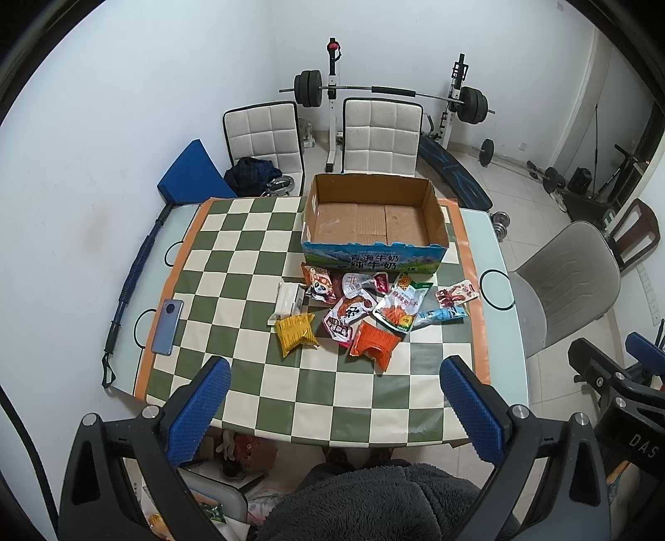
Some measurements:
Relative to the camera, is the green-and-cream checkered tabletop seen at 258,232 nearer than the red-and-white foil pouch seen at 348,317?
Nope
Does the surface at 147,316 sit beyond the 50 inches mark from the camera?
Nope
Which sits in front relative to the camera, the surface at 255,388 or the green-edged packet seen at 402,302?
The surface at 255,388
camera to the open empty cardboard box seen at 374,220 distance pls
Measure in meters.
0.752 meters
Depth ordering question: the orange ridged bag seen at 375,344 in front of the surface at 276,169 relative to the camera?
Yep
